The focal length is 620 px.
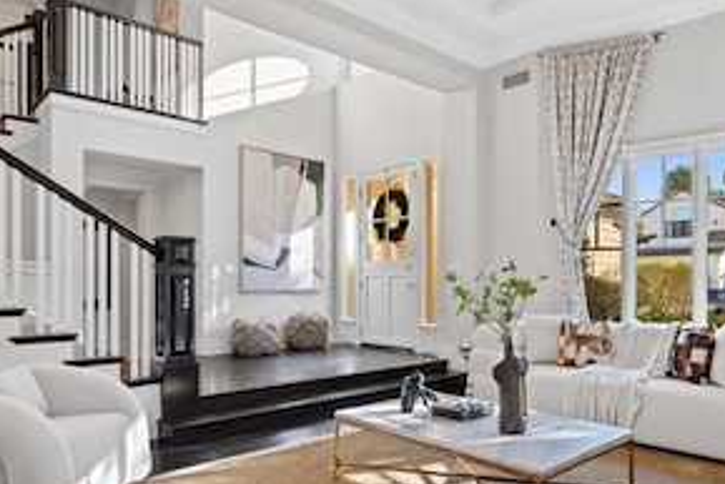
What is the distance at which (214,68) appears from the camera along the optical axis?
7.69 metres

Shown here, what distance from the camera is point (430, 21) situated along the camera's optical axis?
219 inches

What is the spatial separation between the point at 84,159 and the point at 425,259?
3.54m

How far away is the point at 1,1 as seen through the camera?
796 centimetres

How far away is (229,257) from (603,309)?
420 cm

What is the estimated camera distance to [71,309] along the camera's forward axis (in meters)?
4.16

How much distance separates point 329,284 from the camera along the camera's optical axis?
8174 mm

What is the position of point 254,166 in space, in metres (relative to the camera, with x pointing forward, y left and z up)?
(7.62, 1.19, 0.84)

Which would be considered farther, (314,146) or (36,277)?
(314,146)

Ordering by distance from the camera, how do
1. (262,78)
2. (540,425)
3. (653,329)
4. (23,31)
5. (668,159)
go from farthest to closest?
(262,78)
(23,31)
(668,159)
(653,329)
(540,425)

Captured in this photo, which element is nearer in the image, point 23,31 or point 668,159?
point 668,159

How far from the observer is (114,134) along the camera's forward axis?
6.37 metres

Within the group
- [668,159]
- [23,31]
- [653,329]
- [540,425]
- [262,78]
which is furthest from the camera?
[262,78]

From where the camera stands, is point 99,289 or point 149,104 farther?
point 149,104

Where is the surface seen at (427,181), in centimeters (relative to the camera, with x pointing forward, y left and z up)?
(720, -81, 66)

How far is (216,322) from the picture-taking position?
23.8 ft

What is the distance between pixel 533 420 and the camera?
2999mm

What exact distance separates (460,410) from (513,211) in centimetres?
329

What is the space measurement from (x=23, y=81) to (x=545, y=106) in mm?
5066

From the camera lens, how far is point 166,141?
6.75 m

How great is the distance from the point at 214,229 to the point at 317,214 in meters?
1.39

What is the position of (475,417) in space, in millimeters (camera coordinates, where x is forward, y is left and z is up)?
(3093, -597, -912)

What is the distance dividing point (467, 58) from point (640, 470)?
13.6ft
